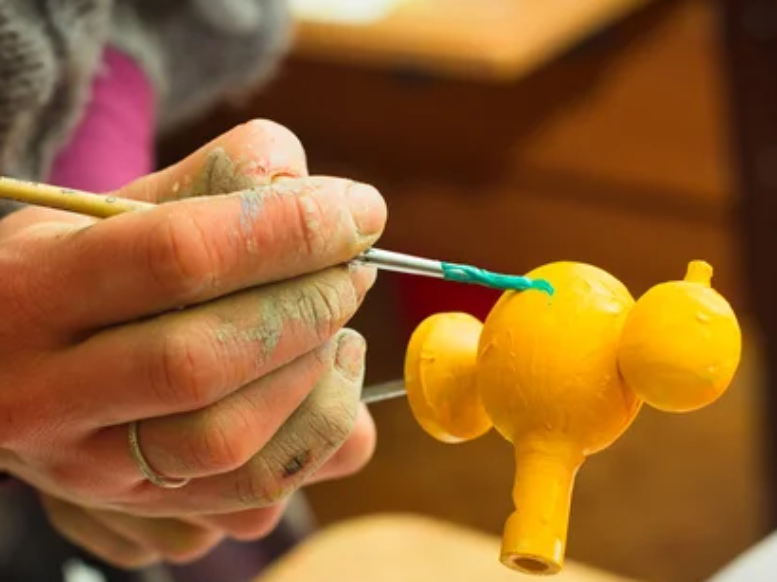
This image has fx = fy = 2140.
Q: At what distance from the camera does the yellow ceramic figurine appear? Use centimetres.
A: It's roughly 56.4 cm from the lens.
